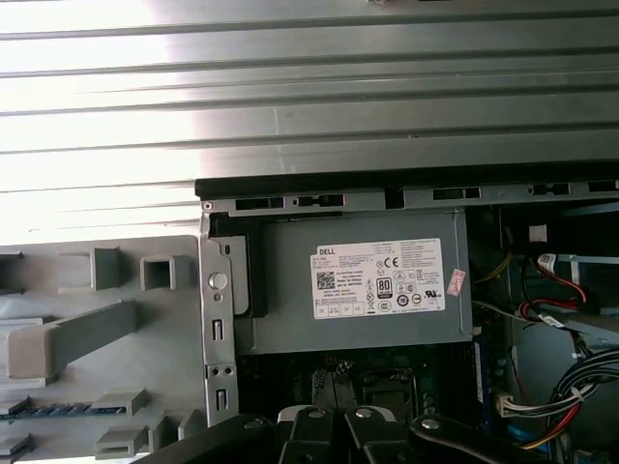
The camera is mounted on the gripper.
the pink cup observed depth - Not visible.
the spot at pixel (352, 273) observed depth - 0.22m.
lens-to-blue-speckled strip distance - 0.36m.
